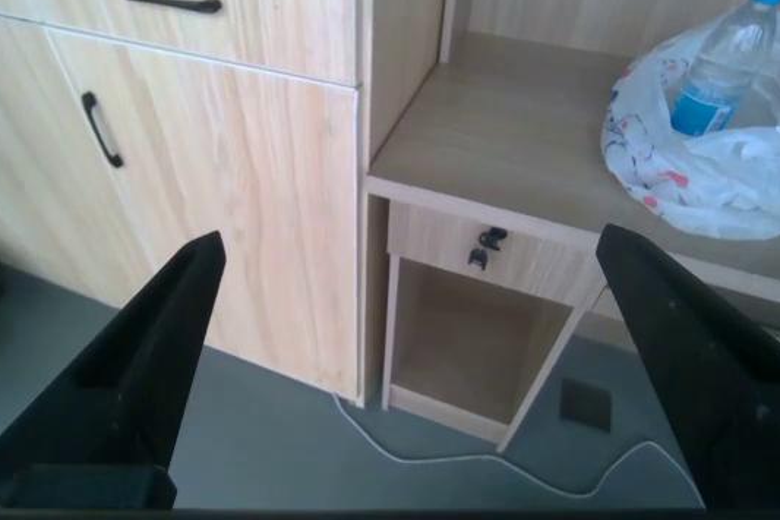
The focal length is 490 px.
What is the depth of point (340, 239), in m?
0.695
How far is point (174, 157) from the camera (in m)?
0.695
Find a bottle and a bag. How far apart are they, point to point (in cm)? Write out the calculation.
Bottle: pixel (736, 46), depth ≈ 49.9 cm
Bag: pixel (730, 182), depth ≈ 48.6 cm
Offset across the image ≈ 14.3 cm
Depth offset = 49.9 − 48.6 = 1.3 cm
Straight-line distance = √(offset across the image² + depth offset²) = √(14.3² + 1.3²) = 14.4 cm
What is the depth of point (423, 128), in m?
0.660
